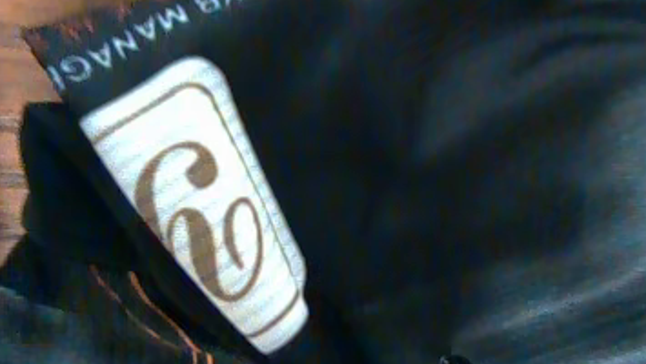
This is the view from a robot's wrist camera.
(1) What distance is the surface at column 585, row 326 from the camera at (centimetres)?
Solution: ~9.8 cm.
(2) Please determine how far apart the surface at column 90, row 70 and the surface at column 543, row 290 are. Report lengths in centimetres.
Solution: ~7.7 cm.
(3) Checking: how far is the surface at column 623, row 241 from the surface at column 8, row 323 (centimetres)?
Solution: ~10.1 cm.
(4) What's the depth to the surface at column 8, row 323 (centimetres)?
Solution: ~9.8 cm.
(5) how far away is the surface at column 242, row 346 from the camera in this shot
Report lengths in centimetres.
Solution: ~9.6 cm.
